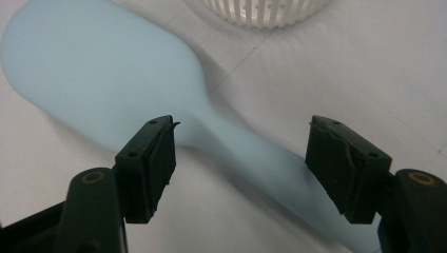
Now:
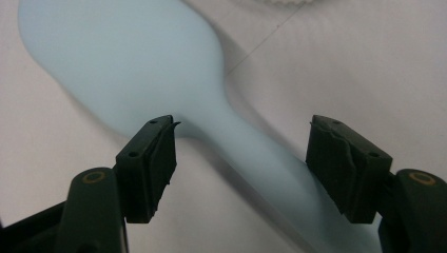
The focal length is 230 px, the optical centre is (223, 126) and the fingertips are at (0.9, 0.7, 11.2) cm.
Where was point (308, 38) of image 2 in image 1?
[281, 58]
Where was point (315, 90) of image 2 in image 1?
[292, 103]
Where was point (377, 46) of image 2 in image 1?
[342, 65]
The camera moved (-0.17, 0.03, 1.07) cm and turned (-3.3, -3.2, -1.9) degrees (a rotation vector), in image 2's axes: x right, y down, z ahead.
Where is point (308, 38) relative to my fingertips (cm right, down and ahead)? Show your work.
Match in image 1: (281, 58)
Lens distortion: small
With the camera's turn undone = (281, 58) rotated by (3.3, 3.2, 1.9) degrees = (299, 44)
Parallax in x = 299 - 308 = -9 px, too small to triangulate
Depth ≈ 13.2 cm
Right of the camera = (x - centre x) × depth / focal length = (308 - 223) × 13.2 / 230 = 4.9 cm
Down from the camera = (y - centre y) × depth / focal length = (38 - 126) × 13.2 / 230 = -5.1 cm
Offset = (right, down, depth) - fingertips = (4.9, -5.1, 13.2) - (0.9, 0.7, 11.2) = (4.0, -5.8, 2.0) cm
Would the fingertips close on that exact spot? no
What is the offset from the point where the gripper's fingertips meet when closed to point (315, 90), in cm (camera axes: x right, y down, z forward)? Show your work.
Match in image 1: (292, 103)
Lens distortion: small
With the camera's turn undone = (292, 103) rotated by (3.3, 3.2, 1.9) degrees = (308, 92)
Parallax in x = 308 - 315 = -7 px, too small to triangulate
Depth ≈ 12.7 cm
Right of the camera = (x - centre x) × depth / focal length = (315 - 223) × 12.7 / 230 = 5.1 cm
Down from the camera = (y - centre y) × depth / focal length = (90 - 126) × 12.7 / 230 = -2.0 cm
Offset = (right, down, depth) - fingertips = (5.1, -2.0, 12.7) - (0.9, 0.7, 11.2) = (4.2, -2.7, 1.5) cm
Would the fingertips close on that exact spot? no
